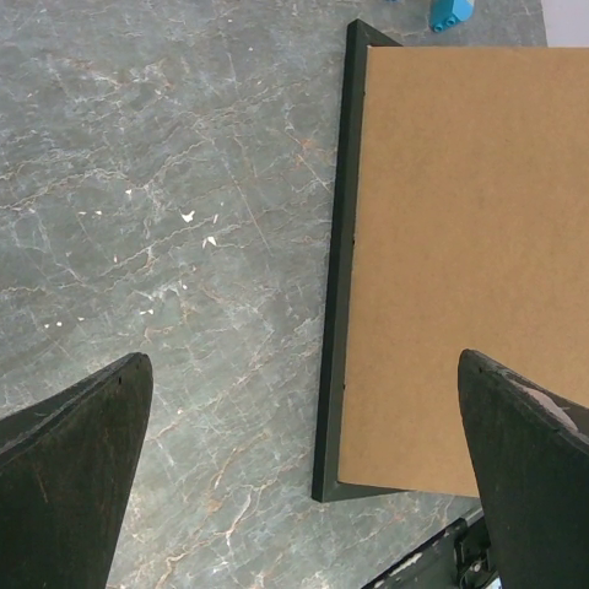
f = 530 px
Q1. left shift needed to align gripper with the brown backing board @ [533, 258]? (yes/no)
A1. no

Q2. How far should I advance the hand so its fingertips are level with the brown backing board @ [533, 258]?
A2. 23.0 centimeters

